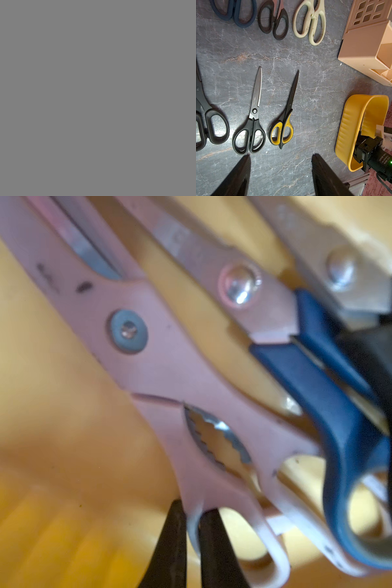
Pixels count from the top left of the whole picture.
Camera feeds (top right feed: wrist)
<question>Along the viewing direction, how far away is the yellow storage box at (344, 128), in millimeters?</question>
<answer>It's roughly 381 mm from the lens.</answer>
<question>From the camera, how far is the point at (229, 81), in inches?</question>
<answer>It's 7.1 in away.</answer>
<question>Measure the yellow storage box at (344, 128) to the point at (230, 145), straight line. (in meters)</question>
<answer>Roughly 0.335 m in a straight line.</answer>
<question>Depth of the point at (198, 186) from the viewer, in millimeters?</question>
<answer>About 190 mm.</answer>
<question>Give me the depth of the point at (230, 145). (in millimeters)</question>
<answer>Looks like 208 mm.</answer>
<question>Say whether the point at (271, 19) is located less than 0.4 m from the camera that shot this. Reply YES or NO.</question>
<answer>YES</answer>
